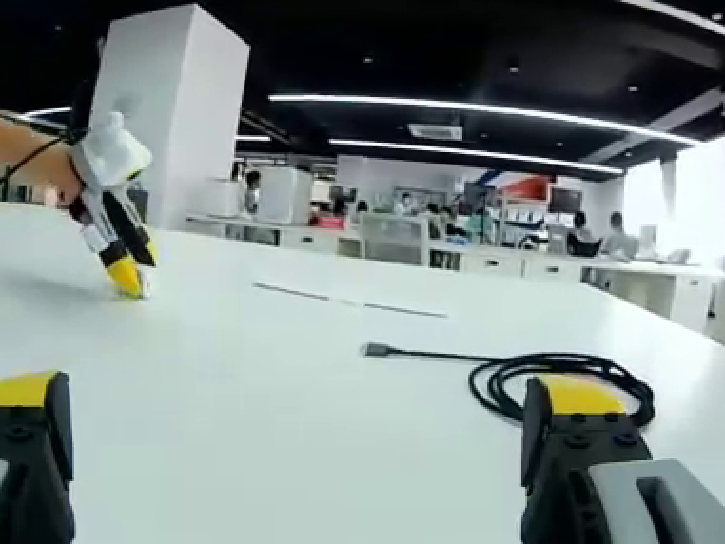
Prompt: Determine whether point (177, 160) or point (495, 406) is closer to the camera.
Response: Point (495, 406) is closer.

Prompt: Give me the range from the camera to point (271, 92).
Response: It's roughly 4.88 m from the lens.

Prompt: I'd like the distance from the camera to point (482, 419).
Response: It's roughly 0.26 m from the lens.

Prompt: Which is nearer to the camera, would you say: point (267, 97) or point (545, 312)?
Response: It's point (545, 312).

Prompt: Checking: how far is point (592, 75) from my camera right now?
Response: It's 3.44 m away.

